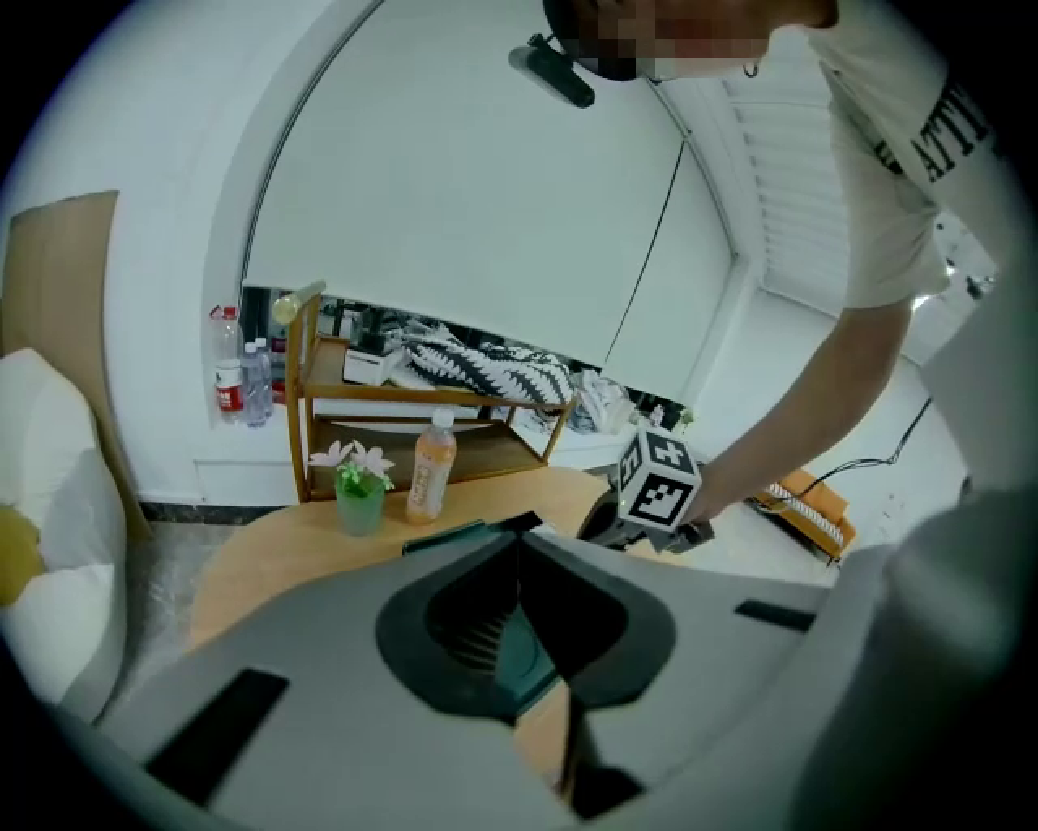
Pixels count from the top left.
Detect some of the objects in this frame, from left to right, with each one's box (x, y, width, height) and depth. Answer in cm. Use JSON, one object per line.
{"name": "wooden shelf rack", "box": [285, 295, 289, 208], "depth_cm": 39.4}
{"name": "pink flower potted plant", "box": [310, 441, 84, 95], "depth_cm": 32.8}
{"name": "black and white cloth", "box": [402, 334, 172, 70], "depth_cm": 50.0}

